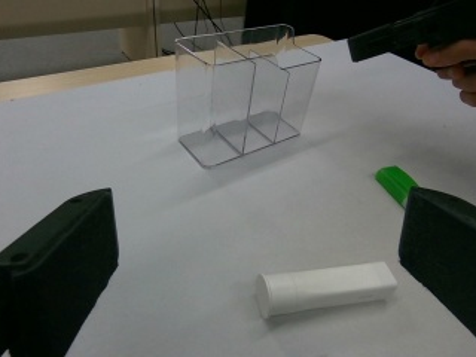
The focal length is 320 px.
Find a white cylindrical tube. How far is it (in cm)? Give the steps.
Location: (326, 287)
Opposite edges: (258, 297), (395, 282)
Apparent size = √((395 - 258)² + (297 - 282)²) = 138 px
True size ≈ 9.0 cm
Distance = focal length × true size / apparent size = 320 × 9.0 / 138 = 20.9 cm
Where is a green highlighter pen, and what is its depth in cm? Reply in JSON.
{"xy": [394, 183], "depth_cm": 29.5}
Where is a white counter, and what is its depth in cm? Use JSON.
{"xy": [67, 149], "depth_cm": 31.1}
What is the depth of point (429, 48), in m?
0.286
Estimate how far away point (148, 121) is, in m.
0.359
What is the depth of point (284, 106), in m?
0.313
